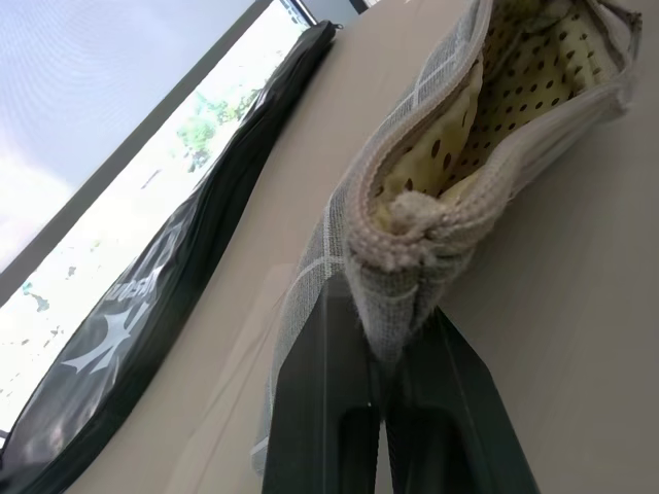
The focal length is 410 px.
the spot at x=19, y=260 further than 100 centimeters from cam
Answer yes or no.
No.
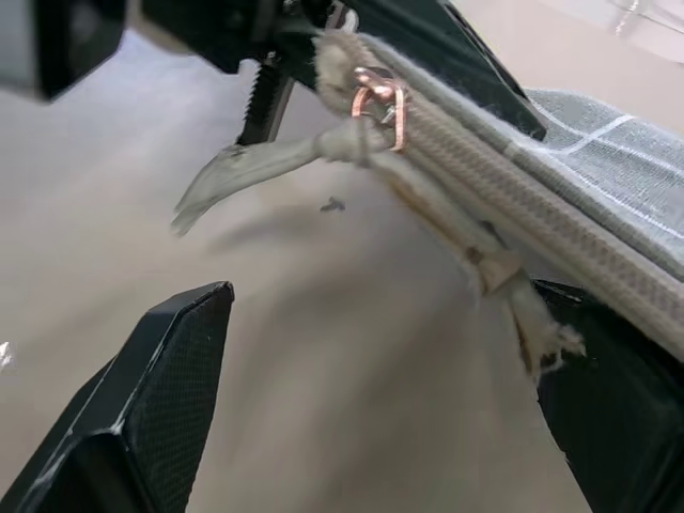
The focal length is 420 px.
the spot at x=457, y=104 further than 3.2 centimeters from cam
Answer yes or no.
Yes.
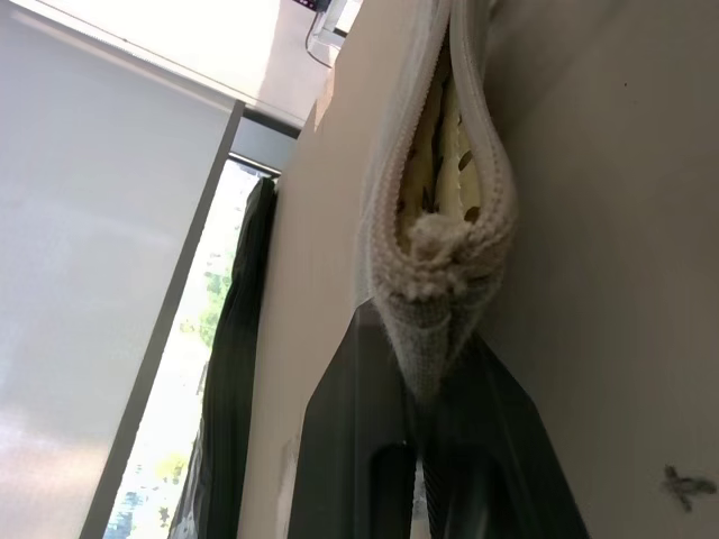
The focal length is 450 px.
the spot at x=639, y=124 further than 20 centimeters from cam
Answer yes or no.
No.
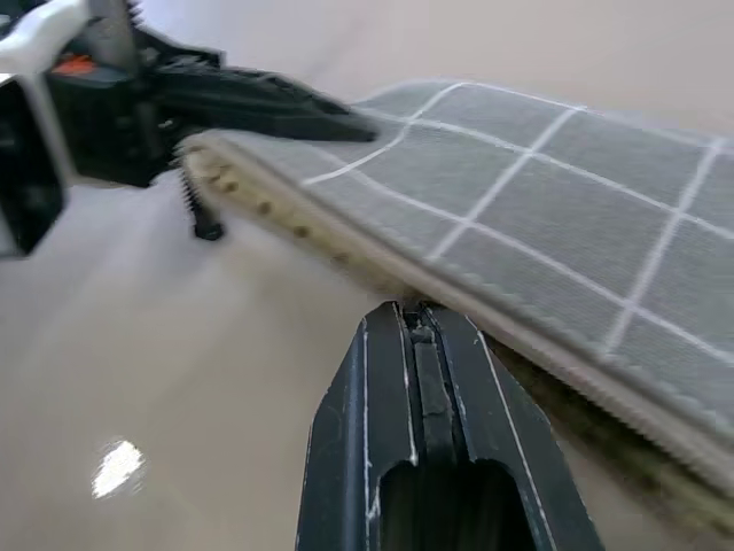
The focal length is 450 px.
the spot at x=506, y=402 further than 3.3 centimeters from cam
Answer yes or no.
Yes.
